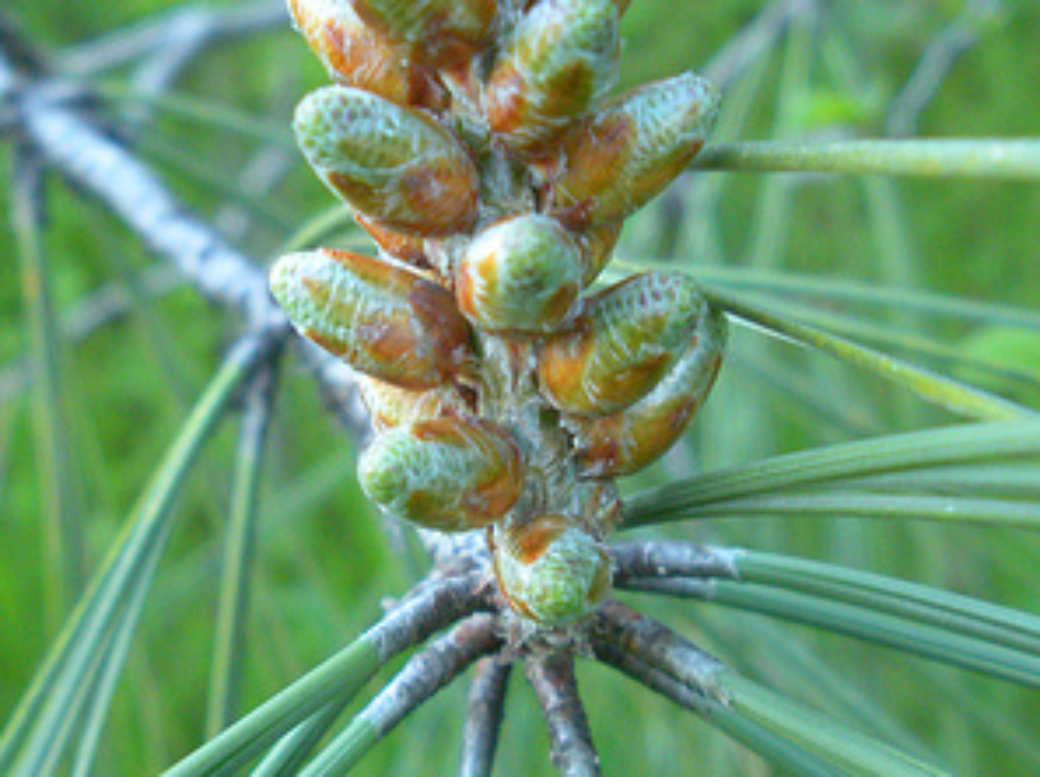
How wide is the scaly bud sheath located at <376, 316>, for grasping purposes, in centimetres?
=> 0.6
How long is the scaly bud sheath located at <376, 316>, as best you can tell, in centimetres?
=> 1.1
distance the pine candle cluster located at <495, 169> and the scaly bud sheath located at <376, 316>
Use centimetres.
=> 1.1
